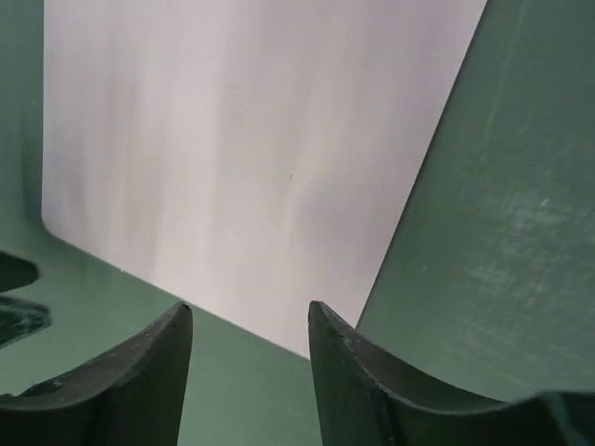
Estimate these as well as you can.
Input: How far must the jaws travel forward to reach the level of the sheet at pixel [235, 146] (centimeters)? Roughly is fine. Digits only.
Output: 9
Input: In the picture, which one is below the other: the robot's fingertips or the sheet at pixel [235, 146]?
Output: the robot's fingertips
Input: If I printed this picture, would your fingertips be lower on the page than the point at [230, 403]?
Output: no
